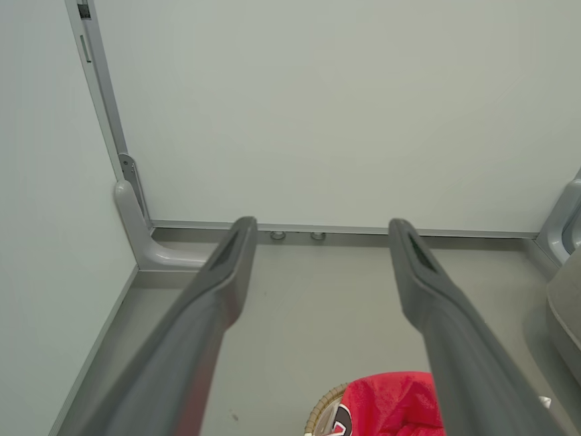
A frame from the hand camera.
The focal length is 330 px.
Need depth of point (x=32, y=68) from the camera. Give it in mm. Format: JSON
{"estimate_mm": 344}
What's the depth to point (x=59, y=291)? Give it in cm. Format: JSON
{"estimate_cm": 41}
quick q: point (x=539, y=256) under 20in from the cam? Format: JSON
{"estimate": false}
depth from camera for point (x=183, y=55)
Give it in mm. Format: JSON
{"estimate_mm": 534}
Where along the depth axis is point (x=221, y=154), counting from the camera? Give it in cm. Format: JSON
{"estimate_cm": 64}
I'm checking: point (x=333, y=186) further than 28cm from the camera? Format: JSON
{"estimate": true}
